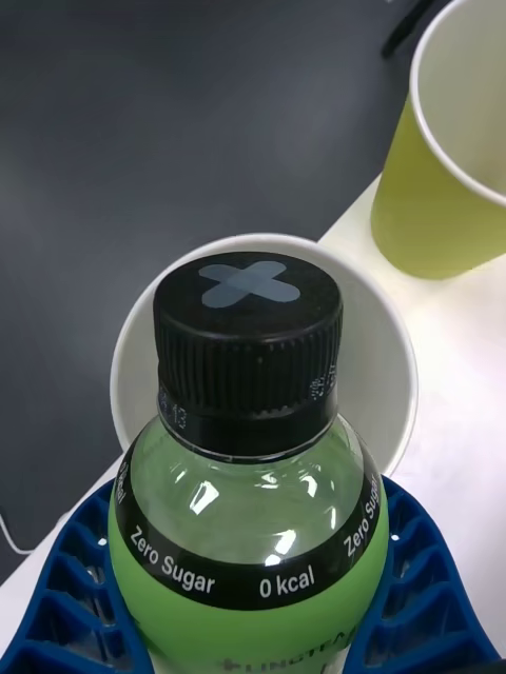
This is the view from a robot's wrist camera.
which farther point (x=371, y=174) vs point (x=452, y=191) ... Point (x=371, y=174)
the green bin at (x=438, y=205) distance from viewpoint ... 0.36 m
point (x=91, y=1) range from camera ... 1.50 m
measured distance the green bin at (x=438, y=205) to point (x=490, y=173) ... 0.21 m
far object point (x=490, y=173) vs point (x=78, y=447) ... Point (x=78, y=447)
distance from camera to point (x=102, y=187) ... 1.38 m
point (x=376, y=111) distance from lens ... 1.40 m
